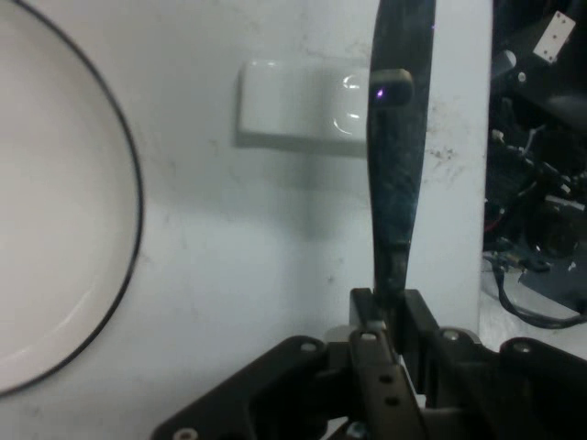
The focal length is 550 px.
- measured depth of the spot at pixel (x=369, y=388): 11.0 centimeters.
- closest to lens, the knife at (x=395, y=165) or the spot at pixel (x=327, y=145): The knife at (x=395, y=165).
